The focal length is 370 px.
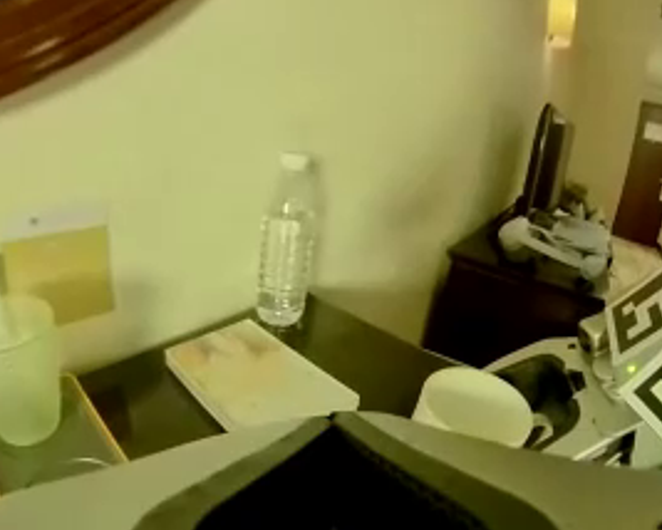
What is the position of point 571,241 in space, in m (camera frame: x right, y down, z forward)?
(0.757, -0.063, 1.064)

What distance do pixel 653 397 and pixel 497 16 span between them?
1216 millimetres

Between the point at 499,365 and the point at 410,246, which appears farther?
the point at 410,246

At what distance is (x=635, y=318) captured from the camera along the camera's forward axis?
203 mm

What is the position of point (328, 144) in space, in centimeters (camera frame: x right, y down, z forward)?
(-0.4, -18.1, 54.3)

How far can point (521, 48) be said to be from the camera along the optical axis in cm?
128.0

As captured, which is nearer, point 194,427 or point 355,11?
point 194,427

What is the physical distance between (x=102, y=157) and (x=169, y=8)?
158 mm

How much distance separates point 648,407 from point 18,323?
1.450 ft

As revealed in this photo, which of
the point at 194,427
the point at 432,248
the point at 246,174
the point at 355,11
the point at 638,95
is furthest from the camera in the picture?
the point at 638,95

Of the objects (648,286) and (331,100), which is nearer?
(648,286)

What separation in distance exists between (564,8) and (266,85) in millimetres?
2175

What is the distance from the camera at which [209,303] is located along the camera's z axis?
1.521 feet

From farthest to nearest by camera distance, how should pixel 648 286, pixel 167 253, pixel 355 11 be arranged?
1. pixel 355 11
2. pixel 167 253
3. pixel 648 286

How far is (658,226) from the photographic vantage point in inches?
134.84

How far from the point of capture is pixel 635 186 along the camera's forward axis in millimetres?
3342

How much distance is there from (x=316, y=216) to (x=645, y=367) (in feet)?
1.549

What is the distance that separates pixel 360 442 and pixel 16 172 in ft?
1.083

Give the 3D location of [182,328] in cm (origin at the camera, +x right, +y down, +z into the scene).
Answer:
(-18.2, 8.0, 44.2)

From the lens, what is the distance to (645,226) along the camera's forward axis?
137.26 inches

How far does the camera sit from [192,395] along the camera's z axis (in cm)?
35.0

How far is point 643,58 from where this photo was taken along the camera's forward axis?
2.609 meters

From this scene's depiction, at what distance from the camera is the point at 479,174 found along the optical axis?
1231 mm
